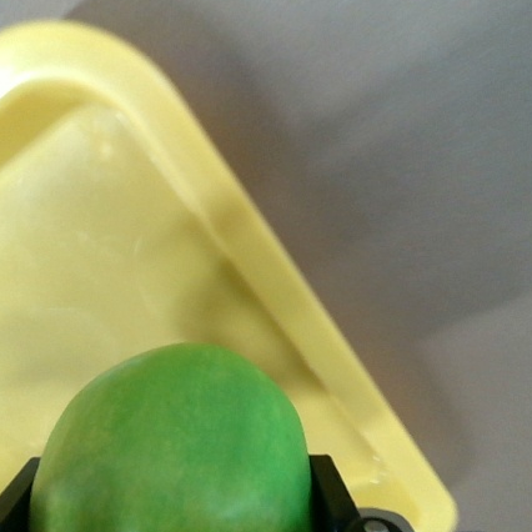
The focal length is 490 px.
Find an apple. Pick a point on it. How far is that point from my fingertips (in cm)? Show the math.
Where the fingertips would meet: at (180, 468), depth: about 16.4 cm
Apple: at (175, 472), depth: about 11.3 cm
Forward = object depth - fingertip depth = 11.3 - 16.4 = -5.1 cm
Right of the fingertips: about 0.2 cm
Down from the fingertips: about -1.8 cm
Total distance = sqrt(forward^2 + right^2 + down^2) = sqrt((-5.1)^2 + 0.2^2 + (-1.8)^2) = 5.4 cm
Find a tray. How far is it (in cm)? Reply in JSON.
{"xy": [335, 365], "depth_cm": 15.7}
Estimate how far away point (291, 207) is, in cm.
16.8
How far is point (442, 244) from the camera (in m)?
0.17
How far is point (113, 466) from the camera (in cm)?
11.5
